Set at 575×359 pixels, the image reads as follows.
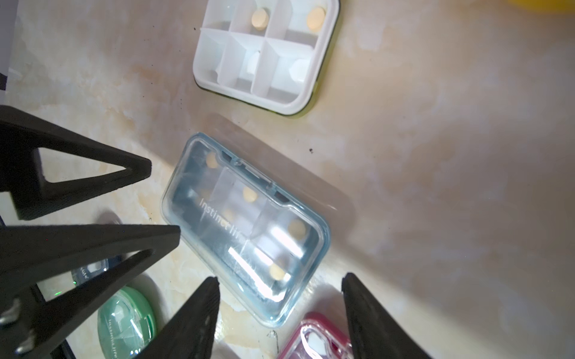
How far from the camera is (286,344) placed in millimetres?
124

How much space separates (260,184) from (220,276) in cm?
7.8

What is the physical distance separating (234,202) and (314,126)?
7.8 cm

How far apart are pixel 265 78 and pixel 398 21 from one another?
3.11 inches

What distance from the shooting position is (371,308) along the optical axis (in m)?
0.072

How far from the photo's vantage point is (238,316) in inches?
6.01

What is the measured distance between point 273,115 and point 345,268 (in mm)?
103

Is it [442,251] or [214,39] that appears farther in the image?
[214,39]

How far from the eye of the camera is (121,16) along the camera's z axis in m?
0.215

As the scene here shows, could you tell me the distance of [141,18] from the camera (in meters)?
0.200

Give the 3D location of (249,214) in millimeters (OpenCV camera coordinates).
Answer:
(-24, 27, 147)

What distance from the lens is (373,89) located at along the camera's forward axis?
115 millimetres

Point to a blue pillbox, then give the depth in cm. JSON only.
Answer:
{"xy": [246, 229], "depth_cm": 14.8}

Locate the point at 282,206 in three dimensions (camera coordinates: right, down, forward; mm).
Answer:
(1, 19, 135)

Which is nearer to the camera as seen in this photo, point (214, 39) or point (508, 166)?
point (508, 166)

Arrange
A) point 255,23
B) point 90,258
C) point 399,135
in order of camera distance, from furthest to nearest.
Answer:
point 255,23 > point 399,135 > point 90,258

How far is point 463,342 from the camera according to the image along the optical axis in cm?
9.9

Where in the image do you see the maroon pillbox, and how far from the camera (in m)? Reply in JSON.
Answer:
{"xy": [314, 339], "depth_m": 0.111}

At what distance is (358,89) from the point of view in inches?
4.64
